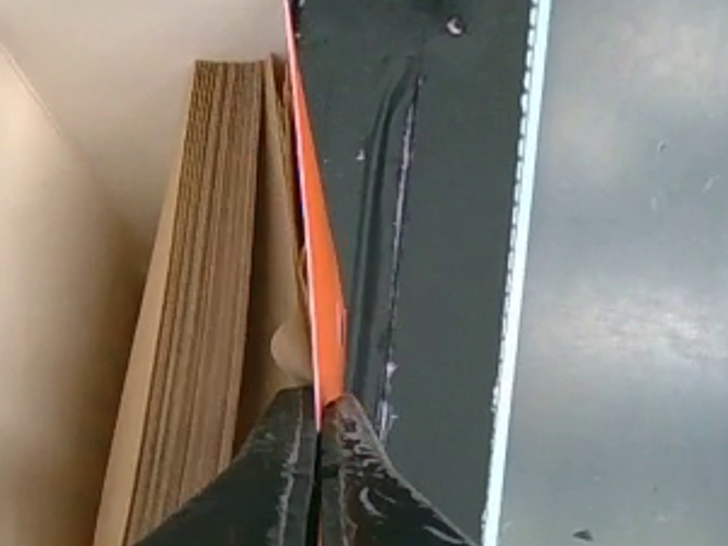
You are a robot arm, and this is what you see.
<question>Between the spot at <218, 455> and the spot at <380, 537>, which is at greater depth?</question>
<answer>The spot at <218, 455>.</answer>
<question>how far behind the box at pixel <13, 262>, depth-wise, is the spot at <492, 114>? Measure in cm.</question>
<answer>Around 29.8 centimeters.</answer>
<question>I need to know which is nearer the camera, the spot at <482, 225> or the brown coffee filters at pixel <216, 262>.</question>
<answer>The brown coffee filters at pixel <216, 262>.</answer>
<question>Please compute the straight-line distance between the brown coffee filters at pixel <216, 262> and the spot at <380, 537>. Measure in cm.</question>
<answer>Around 6.7 centimeters.</answer>
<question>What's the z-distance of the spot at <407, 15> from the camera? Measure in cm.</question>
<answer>Around 44.4 centimeters.</answer>
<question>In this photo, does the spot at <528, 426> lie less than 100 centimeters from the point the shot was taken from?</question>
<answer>Yes.</answer>
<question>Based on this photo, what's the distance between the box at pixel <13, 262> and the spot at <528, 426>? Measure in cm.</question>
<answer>Around 33.8 centimeters.</answer>
